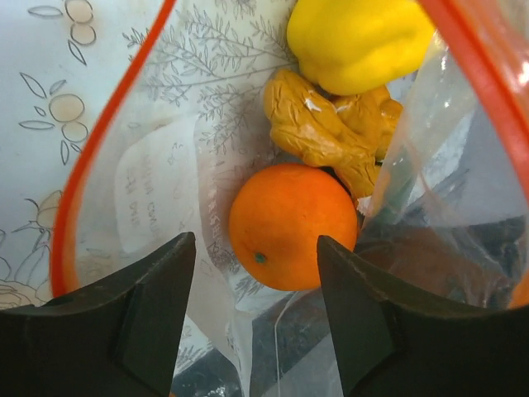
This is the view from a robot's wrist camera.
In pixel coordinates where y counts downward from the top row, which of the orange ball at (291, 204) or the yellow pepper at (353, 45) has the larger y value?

The orange ball

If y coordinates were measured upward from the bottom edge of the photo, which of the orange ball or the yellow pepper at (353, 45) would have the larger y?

The yellow pepper

